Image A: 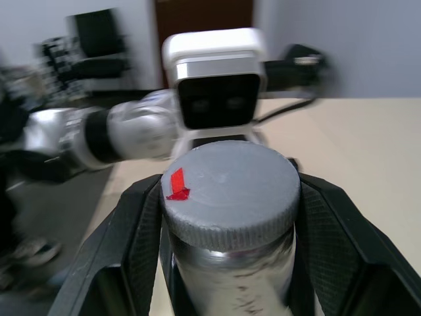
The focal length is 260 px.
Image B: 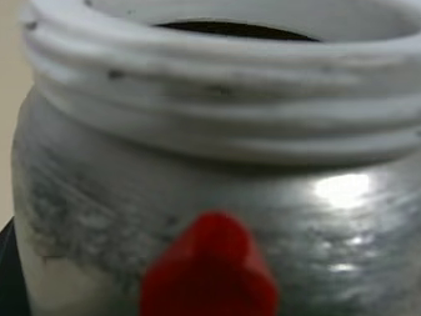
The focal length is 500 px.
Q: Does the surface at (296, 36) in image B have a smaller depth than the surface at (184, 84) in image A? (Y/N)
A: Y
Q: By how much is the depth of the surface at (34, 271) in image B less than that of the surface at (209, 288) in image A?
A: 2.6 cm
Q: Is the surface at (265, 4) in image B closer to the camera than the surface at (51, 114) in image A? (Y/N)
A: Y
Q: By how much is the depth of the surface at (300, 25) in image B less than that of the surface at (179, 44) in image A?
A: 5.5 cm
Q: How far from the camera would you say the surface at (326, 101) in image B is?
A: 6.5 cm
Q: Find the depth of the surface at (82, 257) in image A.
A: 6.1 cm
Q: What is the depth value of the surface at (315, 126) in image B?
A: 6.5 cm
